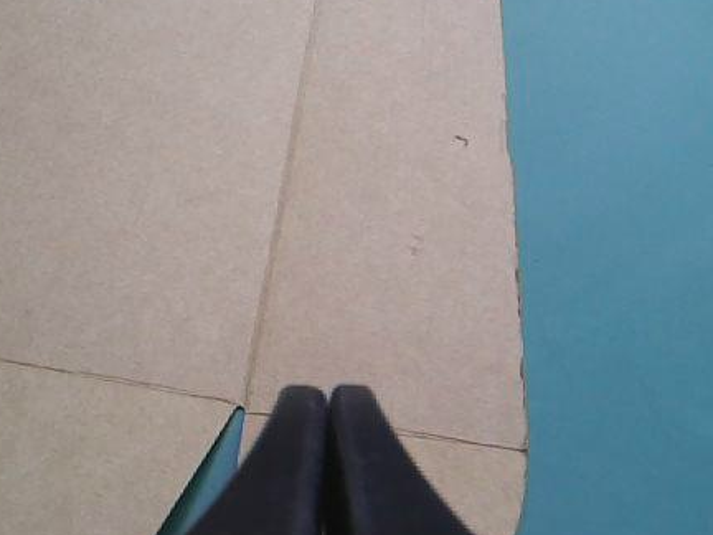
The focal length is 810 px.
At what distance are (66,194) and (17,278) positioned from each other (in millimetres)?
46

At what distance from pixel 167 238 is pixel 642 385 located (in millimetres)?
193

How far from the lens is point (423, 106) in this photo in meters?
0.40

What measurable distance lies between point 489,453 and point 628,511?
0.05 metres

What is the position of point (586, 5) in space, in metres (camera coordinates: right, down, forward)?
(0.131, -0.149, 0.466)

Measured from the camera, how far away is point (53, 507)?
25.9cm

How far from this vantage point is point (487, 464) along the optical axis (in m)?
0.29

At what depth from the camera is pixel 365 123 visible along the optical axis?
386 mm

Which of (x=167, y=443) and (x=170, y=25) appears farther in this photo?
(x=170, y=25)

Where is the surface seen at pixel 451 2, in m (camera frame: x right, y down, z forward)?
(0.053, -0.149, 0.455)

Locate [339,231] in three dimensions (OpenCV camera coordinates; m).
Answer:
(-0.007, -0.015, 0.343)

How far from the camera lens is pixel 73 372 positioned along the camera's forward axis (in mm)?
289

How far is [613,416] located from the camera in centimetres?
30.7

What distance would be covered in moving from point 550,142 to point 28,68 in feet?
0.83

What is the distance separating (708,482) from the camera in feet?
0.97

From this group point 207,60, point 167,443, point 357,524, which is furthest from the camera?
point 207,60

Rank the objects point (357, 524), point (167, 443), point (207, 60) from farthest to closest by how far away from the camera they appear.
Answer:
point (207, 60) → point (167, 443) → point (357, 524)

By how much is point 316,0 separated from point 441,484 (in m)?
0.28

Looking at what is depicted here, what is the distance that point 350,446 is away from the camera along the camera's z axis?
99 millimetres

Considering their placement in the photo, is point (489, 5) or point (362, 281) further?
point (489, 5)

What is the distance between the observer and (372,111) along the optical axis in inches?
15.42

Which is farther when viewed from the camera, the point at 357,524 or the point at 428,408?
the point at 428,408

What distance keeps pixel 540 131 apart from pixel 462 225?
78 mm
